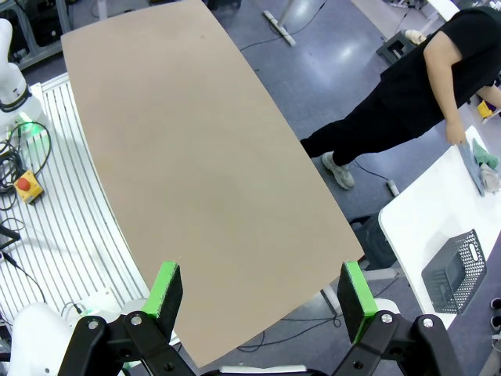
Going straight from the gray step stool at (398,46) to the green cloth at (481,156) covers 2167 millimeters.
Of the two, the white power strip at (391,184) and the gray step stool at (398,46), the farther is the gray step stool.
